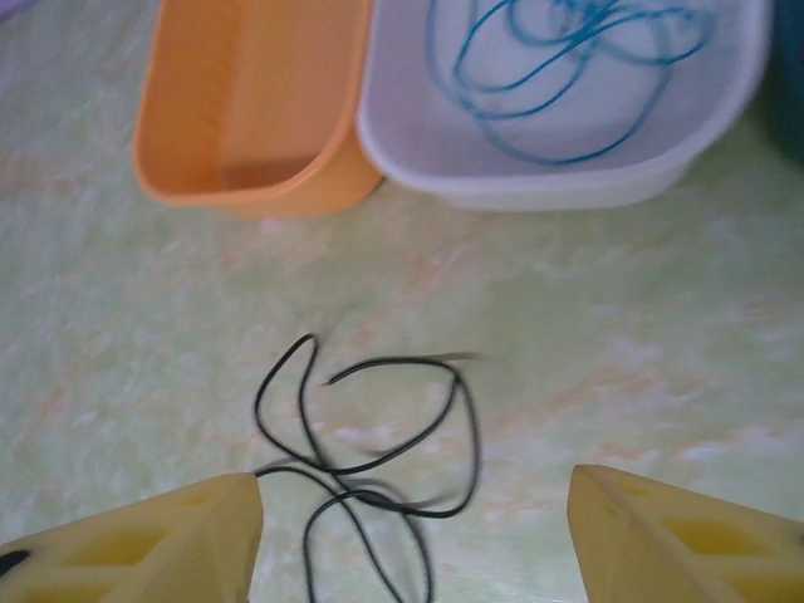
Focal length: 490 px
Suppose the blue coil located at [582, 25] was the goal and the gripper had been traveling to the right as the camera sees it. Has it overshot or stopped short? stopped short
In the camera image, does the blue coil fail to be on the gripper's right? no
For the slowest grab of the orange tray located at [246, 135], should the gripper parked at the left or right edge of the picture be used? right
